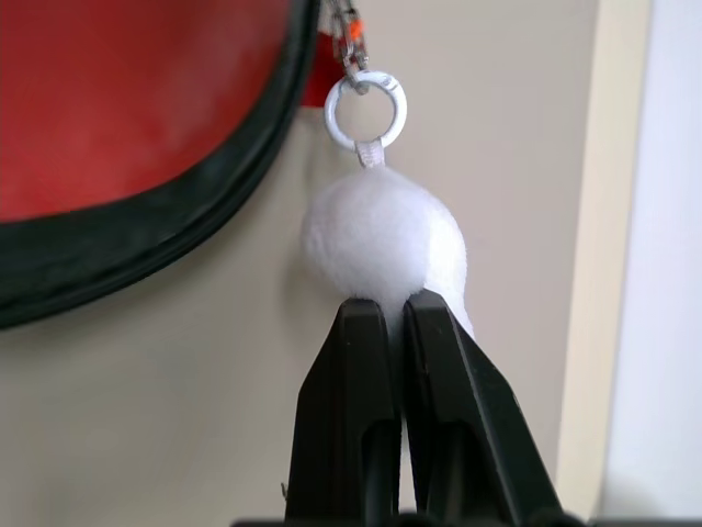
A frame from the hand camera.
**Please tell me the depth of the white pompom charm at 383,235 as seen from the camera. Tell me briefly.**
In camera coordinates, the white pompom charm at 383,235 has a depth of 3.5 in.

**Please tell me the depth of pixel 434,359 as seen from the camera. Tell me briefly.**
In camera coordinates, pixel 434,359 has a depth of 2.7 in.

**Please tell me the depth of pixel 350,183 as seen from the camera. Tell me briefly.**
In camera coordinates, pixel 350,183 has a depth of 4.0 in.

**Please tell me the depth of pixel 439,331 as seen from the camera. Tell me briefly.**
In camera coordinates, pixel 439,331 has a depth of 2.9 in.

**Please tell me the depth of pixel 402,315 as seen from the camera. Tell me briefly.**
In camera coordinates, pixel 402,315 has a depth of 3.3 in.

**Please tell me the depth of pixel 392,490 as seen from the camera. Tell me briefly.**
In camera coordinates, pixel 392,490 has a depth of 2.6 in.

